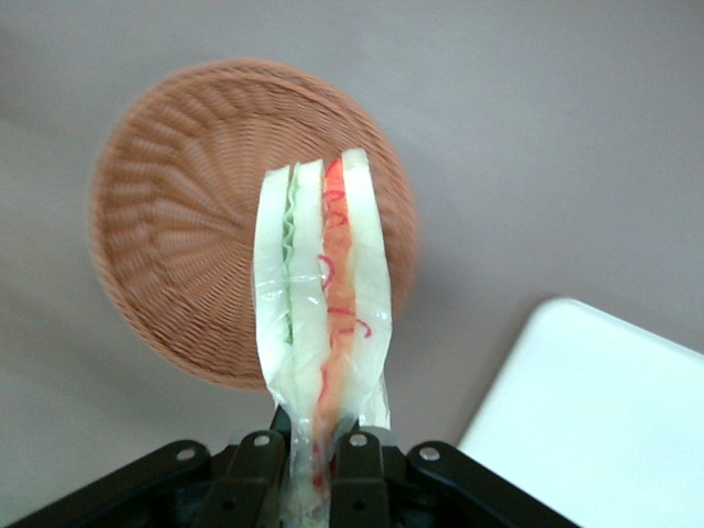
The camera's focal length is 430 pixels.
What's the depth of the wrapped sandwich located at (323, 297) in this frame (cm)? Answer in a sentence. The camera depth at the wrapped sandwich located at (323, 297) is 14.1 centimetres.
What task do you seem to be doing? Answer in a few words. Moving a wrapped sandwich
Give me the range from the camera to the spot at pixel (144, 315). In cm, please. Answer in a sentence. The distance between the lens and the spot at pixel (144, 315) is 40.7 centimetres.
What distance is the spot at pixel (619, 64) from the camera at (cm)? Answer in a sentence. From where the picture was taken, the spot at pixel (619, 64) is about 37.4 centimetres away.
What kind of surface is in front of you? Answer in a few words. A plain grey surface
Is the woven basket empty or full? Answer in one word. Empty
